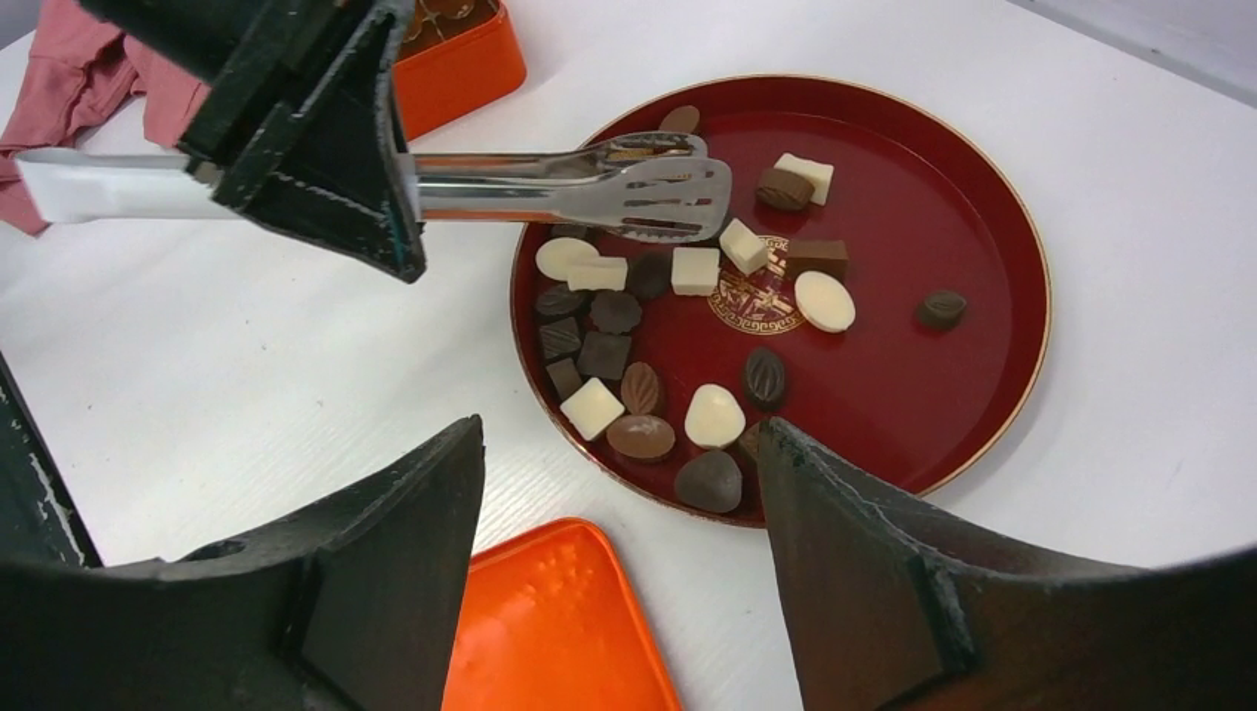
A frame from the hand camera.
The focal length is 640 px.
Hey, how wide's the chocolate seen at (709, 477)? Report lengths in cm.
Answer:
3.4 cm.
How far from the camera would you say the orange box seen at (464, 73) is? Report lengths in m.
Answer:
0.462 m.
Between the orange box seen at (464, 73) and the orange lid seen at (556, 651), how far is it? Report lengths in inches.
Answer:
15.3 in.
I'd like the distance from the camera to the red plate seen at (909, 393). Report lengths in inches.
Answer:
13.7 in.
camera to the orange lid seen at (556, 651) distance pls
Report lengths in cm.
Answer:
31.7 cm.
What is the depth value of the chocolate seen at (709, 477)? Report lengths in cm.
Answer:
32.5 cm.
